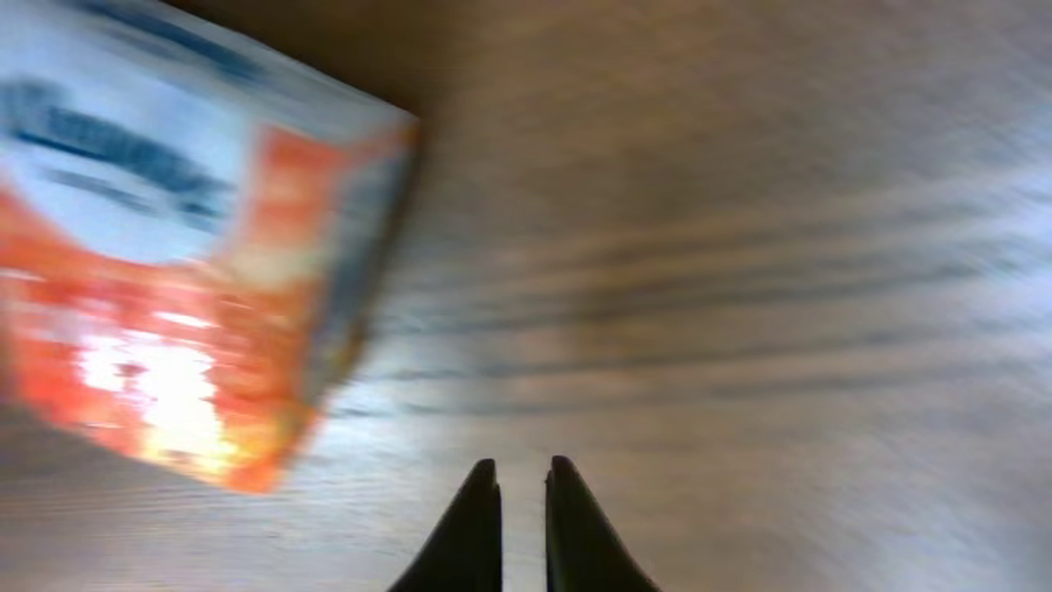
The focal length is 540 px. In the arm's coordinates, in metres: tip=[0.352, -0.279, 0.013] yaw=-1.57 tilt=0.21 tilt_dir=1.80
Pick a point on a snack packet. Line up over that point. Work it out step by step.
Snack packet: pixel (203, 165)
Where the gripper would land: (540, 421)
Gap right in the image ~ -0.050 m
Gap up in the image ~ 0.054 m
Image right, in the arm's axes = (cos(yaw), sin(yaw)) = (cos(-1.57), sin(-1.57)) = (0.001, -1.000)
Image up, in the arm's axes = (-sin(yaw), cos(yaw)) = (1.000, 0.001)
Move = gap right * image right + gap up * image up = -0.050 * (0.001, -1.000) + 0.054 * (1.000, 0.001) = (0.054, 0.050) m
Target = tip + move = (0.352, -0.279) + (0.054, 0.050) = (0.406, -0.229) m
Distance to move = sqrt(0.054**2 + 0.050**2) = 0.074 m
Lined up before the move (within 0.02 m)? 0.074 >= 0.02, so no
